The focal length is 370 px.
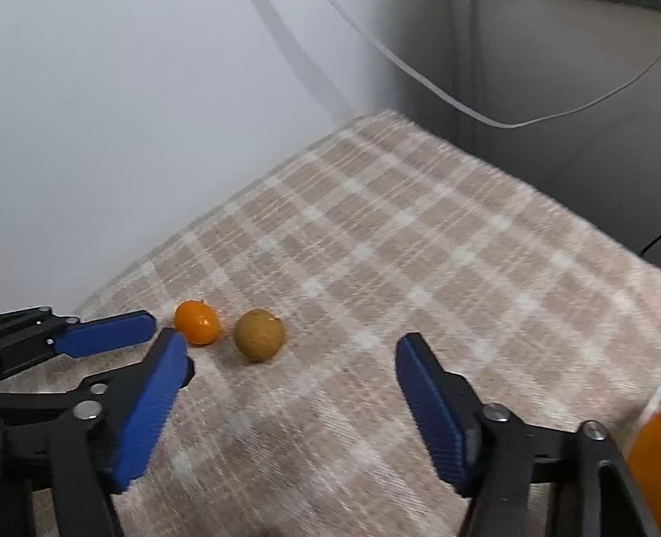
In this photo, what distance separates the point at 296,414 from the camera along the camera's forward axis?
173mm

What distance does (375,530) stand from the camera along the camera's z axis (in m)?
0.134

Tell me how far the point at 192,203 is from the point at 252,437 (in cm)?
18.3

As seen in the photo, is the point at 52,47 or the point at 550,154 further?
the point at 550,154

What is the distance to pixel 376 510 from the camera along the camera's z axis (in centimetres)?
14.0

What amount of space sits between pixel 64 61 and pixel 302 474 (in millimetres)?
260

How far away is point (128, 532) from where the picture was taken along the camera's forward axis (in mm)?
136

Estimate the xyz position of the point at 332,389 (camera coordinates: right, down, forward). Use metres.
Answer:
(0.002, 0.061, 0.179)

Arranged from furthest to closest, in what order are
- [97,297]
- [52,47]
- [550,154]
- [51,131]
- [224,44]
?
[550,154], [97,297], [224,44], [51,131], [52,47]

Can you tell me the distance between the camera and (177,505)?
0.147m

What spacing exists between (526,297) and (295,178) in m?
0.186

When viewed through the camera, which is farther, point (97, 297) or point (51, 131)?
point (97, 297)

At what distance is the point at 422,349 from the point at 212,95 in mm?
222

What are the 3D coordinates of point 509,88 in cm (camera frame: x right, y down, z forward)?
(19.8, -18.6, 33.2)

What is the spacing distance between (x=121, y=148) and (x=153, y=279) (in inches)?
3.74

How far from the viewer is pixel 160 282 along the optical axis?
241 millimetres

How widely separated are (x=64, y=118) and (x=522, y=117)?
42.0 centimetres

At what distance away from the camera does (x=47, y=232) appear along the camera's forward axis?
0.662ft

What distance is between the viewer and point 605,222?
321 mm

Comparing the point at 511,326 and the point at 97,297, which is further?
the point at 97,297

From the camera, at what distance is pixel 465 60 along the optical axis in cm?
35.3

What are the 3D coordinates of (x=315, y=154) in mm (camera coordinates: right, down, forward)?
(-11, -93, 293)

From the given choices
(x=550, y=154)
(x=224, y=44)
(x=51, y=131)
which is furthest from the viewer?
(x=550, y=154)
